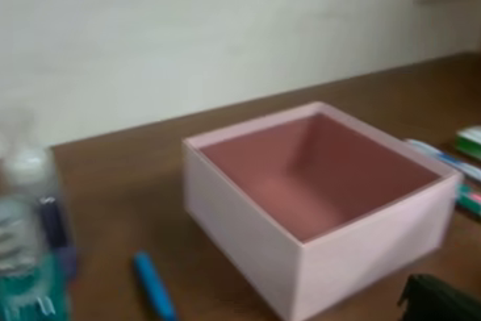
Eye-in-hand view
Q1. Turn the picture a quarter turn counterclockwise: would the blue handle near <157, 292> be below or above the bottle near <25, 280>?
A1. Above

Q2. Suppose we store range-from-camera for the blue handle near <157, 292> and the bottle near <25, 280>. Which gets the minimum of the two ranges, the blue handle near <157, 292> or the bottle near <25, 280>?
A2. The bottle

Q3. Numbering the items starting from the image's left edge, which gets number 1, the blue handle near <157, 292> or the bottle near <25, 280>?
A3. The bottle

